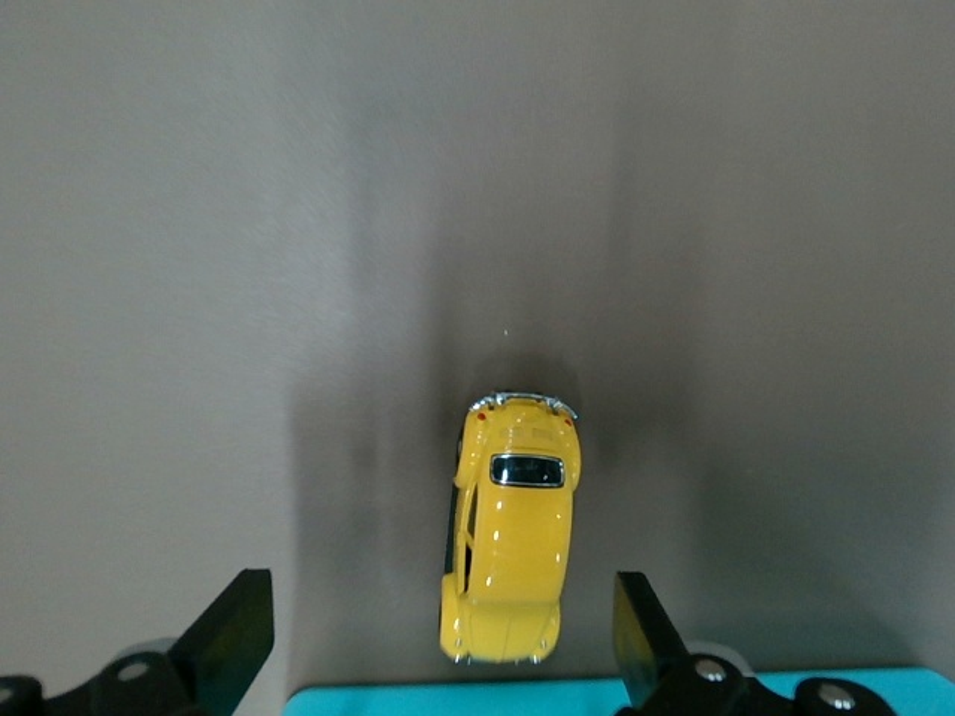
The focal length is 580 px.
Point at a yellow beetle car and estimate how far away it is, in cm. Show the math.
Position in the image: (518, 448)
Edges: (492, 661), (527, 392)
Size in the image = √((527 - 492)² + (661 - 392)²) = 271 px
Real size ≈ 9.9 cm
Distance from the camera = focal length · real size / size in the image = 580 · 9.9 / 271 = 21.2 cm
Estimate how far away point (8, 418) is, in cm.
20.6
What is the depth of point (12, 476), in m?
0.209
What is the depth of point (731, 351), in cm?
23.1
